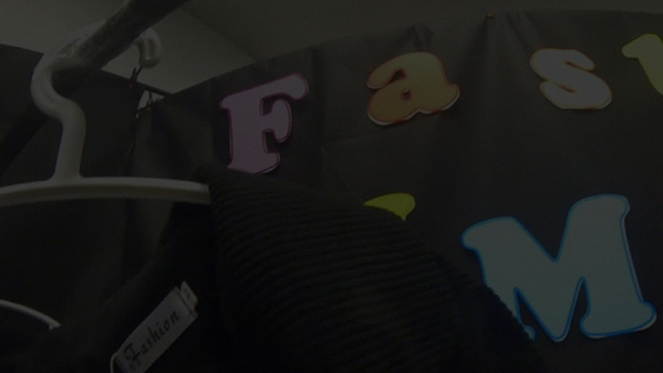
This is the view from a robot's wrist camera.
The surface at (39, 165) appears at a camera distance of 82.7 cm.
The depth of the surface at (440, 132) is 86.9 cm.
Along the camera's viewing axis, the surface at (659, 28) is 82.3 cm out.
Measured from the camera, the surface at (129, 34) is 14.1 cm away.
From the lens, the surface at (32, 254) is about 72.2 cm away.
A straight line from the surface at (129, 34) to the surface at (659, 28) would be 133.2 cm long.
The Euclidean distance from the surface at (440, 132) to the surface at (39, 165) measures 96.4 cm.
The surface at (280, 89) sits 109.6 cm from the camera.
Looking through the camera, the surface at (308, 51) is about 116.0 cm away.
